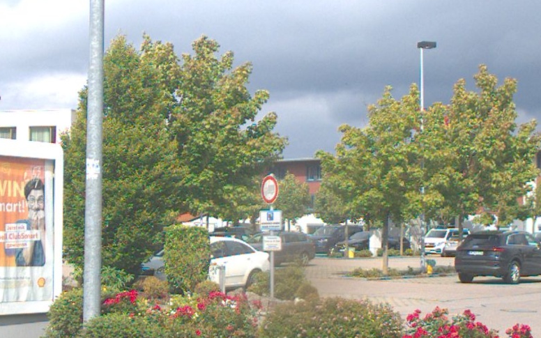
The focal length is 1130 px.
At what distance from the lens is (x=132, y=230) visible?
2632 cm

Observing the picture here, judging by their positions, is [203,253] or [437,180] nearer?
[203,253]

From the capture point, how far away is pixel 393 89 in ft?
129

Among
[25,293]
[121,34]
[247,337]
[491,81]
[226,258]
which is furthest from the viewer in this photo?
[491,81]

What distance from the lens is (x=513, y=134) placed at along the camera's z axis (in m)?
44.1

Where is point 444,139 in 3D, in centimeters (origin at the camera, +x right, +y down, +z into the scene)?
(647, -104, 4302)

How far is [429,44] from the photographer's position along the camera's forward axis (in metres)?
43.0

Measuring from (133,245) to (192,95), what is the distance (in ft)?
19.0

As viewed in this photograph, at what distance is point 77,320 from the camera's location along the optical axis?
12.3 meters

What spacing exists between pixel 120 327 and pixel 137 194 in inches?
592

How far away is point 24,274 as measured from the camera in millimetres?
13246

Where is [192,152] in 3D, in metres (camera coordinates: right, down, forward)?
(-2.10, -0.44, 30.06)

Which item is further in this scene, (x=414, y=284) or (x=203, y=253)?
(x=414, y=284)

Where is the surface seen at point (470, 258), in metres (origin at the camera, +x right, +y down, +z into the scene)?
(6.34, 2.75, 36.45)

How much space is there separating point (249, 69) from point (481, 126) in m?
14.3

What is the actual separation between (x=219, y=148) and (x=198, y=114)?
1.05 m

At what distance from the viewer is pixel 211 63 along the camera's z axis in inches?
1312

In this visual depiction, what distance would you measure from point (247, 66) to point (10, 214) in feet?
63.2

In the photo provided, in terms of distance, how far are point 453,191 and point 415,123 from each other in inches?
191

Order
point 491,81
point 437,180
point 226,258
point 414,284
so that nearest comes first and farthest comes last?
point 226,258
point 414,284
point 437,180
point 491,81

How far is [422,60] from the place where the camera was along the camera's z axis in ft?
140

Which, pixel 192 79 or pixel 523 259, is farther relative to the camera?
pixel 523 259

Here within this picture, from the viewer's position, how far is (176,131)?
2950 cm
